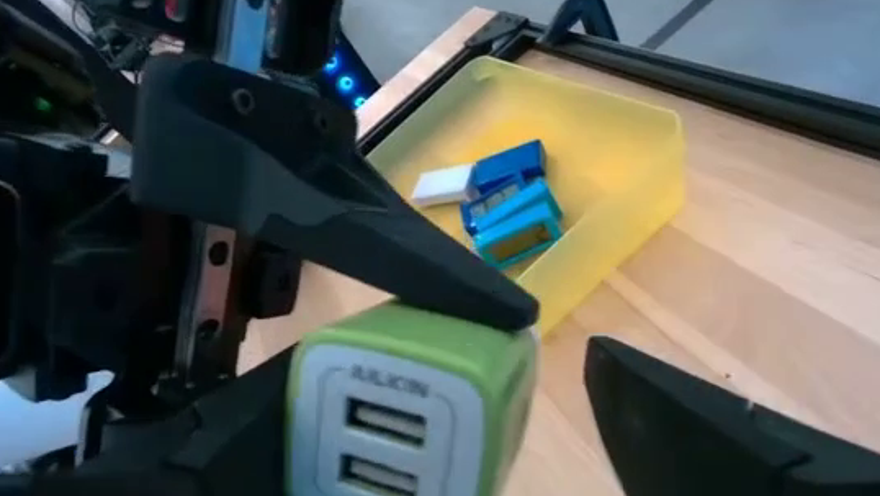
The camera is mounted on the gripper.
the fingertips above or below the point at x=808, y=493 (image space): above
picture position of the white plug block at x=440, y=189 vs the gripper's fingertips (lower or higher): higher
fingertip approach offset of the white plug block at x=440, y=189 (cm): 40.4
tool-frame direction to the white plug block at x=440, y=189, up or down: down
